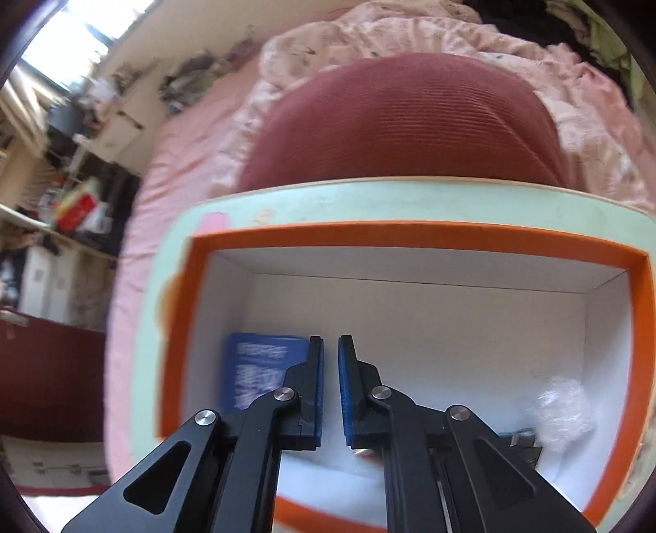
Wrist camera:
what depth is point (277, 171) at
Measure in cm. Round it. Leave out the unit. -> 21
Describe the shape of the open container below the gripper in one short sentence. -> It is rectangular with rounded outer corners.
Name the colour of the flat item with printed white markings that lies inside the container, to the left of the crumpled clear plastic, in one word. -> Blue
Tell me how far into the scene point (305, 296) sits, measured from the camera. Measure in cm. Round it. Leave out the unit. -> 17
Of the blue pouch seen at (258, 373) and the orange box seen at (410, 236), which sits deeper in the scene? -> blue pouch
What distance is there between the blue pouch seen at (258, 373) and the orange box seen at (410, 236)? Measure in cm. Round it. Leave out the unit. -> 11
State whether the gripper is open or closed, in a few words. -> Slightly open
